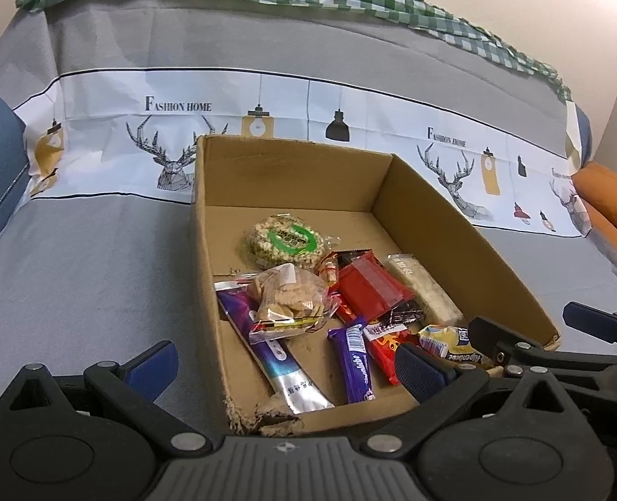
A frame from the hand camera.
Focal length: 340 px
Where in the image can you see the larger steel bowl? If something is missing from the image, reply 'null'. null
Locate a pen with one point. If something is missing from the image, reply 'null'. null
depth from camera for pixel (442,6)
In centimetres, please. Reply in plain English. 66.3 centimetres from the camera.
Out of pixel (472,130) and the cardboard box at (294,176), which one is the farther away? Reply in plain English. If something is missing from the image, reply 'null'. My answer is pixel (472,130).
